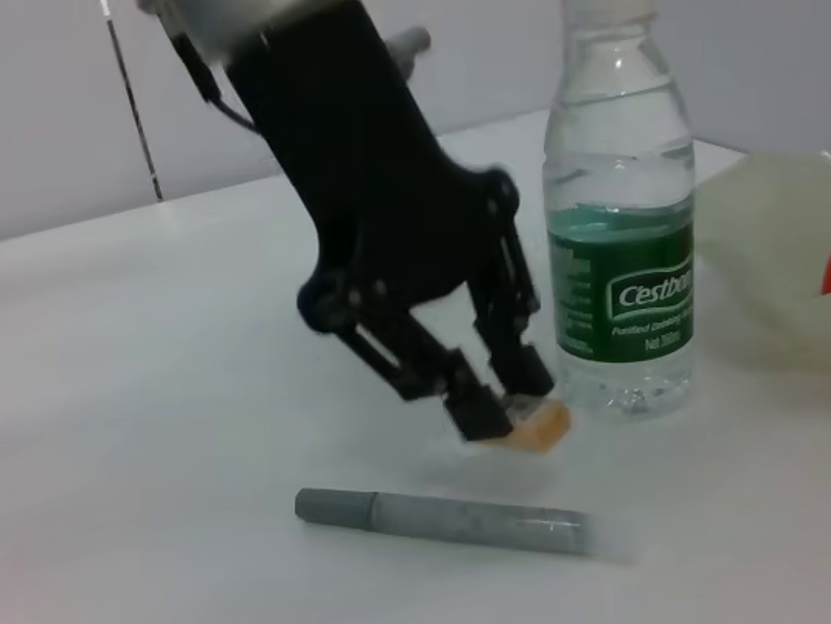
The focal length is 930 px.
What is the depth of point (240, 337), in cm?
54.8
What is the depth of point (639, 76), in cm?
35.1
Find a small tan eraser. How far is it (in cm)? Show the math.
Position in the image: (542, 420)
Edge pixels: (527, 451), (538, 398)
Size in pixels = √((538 − 527)² + (451 − 398)²) = 54 px
Actual size ≈ 1.9 cm
Depth = focal length × actual size / size in pixels = 930 × 1.9 / 54 = 32.7 cm
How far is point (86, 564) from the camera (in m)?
0.372
